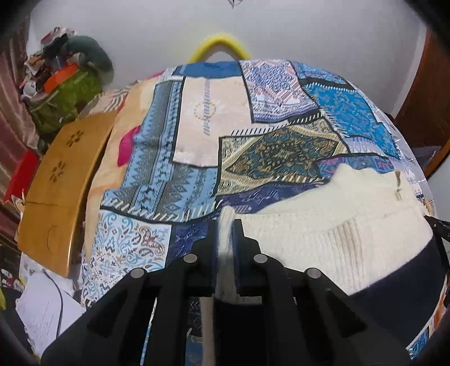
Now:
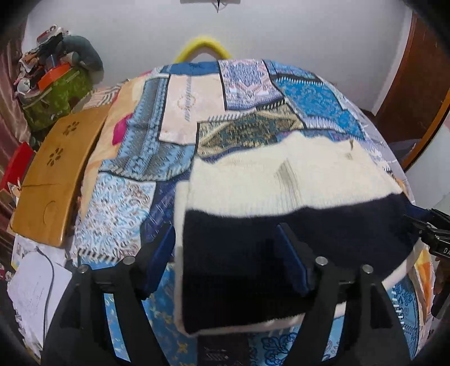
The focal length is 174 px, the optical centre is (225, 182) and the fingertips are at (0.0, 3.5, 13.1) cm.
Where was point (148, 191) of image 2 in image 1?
[161, 237]
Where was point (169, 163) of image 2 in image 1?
[186, 196]
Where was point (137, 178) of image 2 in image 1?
[148, 218]
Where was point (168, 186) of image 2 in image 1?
[186, 232]
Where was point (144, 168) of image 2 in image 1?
[155, 202]
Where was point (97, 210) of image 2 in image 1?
[101, 259]
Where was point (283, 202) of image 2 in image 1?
[344, 278]
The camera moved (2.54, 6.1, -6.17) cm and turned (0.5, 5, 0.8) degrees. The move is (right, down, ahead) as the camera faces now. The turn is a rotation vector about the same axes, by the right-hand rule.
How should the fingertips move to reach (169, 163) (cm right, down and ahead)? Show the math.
Match in image 1: (186, 196)
Lens distortion: small
Corrected for the turn = (186, 196) rotated by (-0.5, -5, -0.8) degrees = (170, 199)
Disparity in y = 199 - 163 = 36 px
Pixels from centre = 199 - 182 = 17 px
Depth = (focal length · move down - pixels from centre · move ahead) / disparity = (174 · 6.1 - 17 · (-6.17)) / 36 = (1061.4 - (-104.89)) / 36 = 1166.29 / 36 = 32.4 cm
Right of the camera ≈ -10.9 cm
Down from the camera ≈ -3.6 cm
From the fingertips = (right, down, depth) - fingertips = (-10.9, -3.6, 32.4) - (0.0, 3.5, 13.1) = (-10.9, -7.1, 19.3) cm
Between the fingers? no
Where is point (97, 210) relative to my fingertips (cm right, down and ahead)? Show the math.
Match in image 1: (101, 259)
Lens distortion: too large to triangulate
Estimated depth ≈ 21.3 cm
Right of the camera ≈ -19.9 cm
Down from the camera ≈ 4.4 cm
From the fingertips = (right, down, depth) - fingertips = (-19.9, 4.4, 21.3) - (0.0, 3.5, 13.1) = (-19.9, 0.9, 8.2) cm
Between the fingers? no
